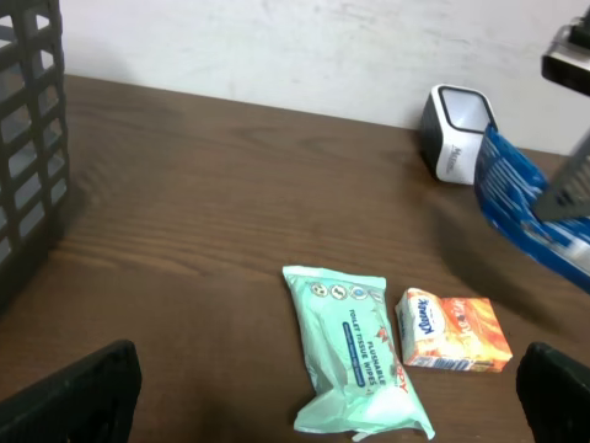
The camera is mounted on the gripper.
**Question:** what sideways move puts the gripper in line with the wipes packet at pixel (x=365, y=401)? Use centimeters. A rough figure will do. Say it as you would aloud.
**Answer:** two centimetres right

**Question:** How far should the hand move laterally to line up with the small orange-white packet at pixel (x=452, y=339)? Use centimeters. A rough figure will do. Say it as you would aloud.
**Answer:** nine centimetres right

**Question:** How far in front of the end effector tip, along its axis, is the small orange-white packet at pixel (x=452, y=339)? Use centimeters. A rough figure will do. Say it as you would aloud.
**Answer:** fourteen centimetres

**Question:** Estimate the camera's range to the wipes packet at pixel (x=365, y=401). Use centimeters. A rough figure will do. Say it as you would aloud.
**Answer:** twenty-three centimetres

